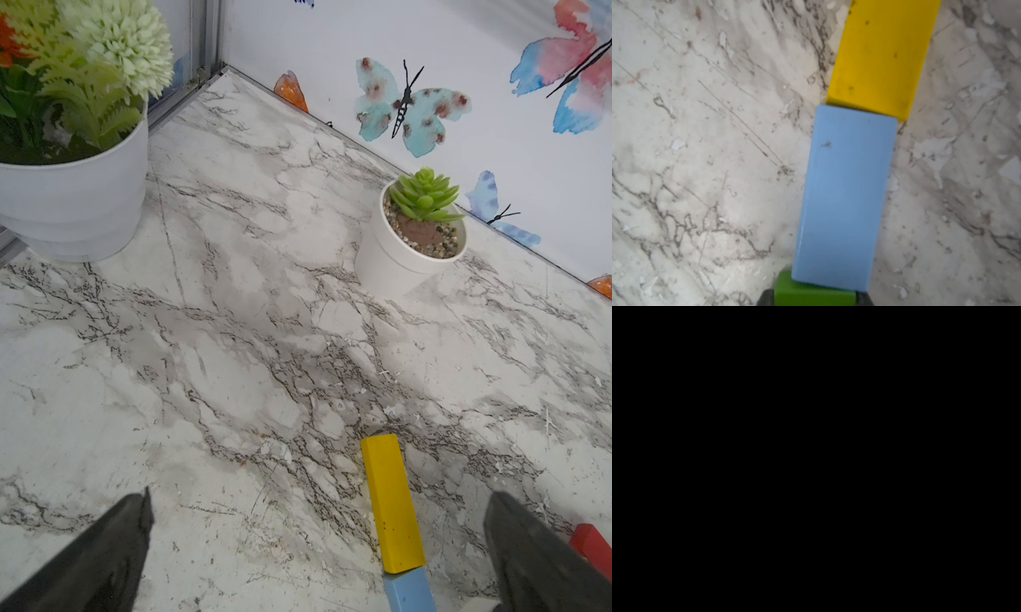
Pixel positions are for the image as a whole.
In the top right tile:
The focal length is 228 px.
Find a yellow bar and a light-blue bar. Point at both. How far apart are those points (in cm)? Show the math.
Yellow bar: pixel (886, 44), depth ≈ 7.8 cm
Light-blue bar: pixel (845, 198), depth ≈ 8.2 cm
Offset across the image ≈ 5.2 cm
Depth offset = 8.2 - 7.8 = 0.4 cm
Total distance = √(offset across the image² + depth offset²) = √(5.2² + 0.4²) = 5.2 cm
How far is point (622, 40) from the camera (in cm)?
9.3
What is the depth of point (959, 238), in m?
0.10
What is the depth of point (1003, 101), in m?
0.09
